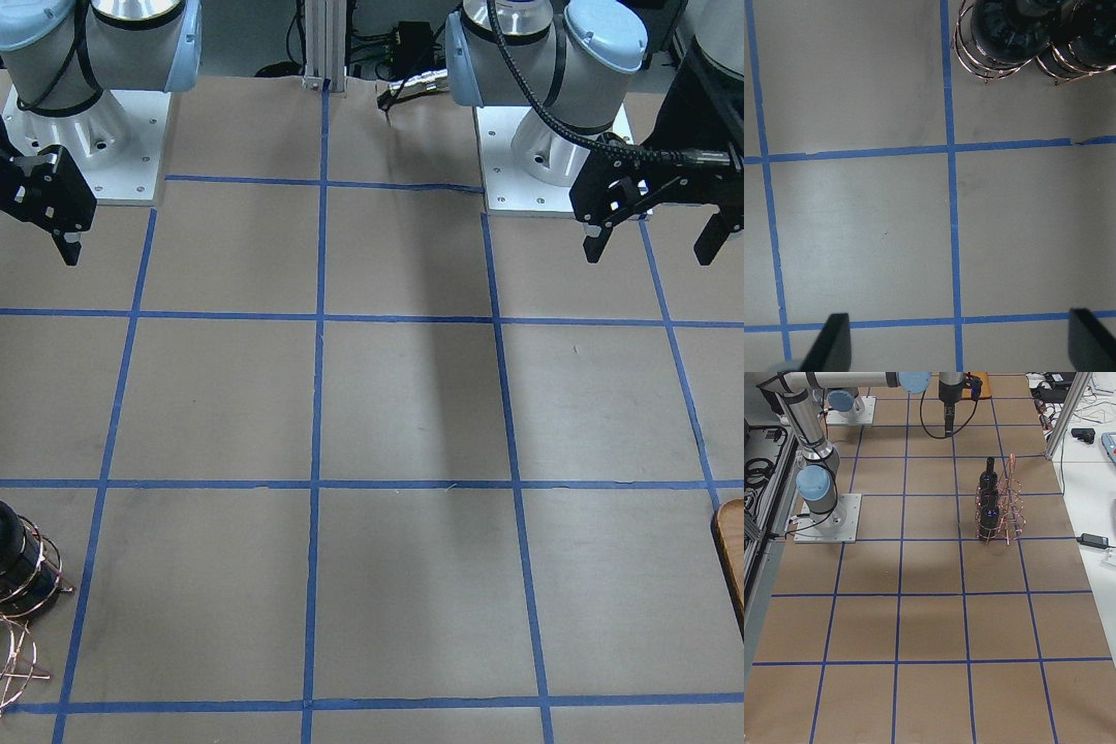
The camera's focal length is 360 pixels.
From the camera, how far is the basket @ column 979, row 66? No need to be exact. Approximately 445 mm.
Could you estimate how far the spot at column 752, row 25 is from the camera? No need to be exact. Approximately 449 mm.
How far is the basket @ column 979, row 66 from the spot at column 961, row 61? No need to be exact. Approximately 24 mm.
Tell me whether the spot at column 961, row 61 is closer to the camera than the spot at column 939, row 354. Yep.
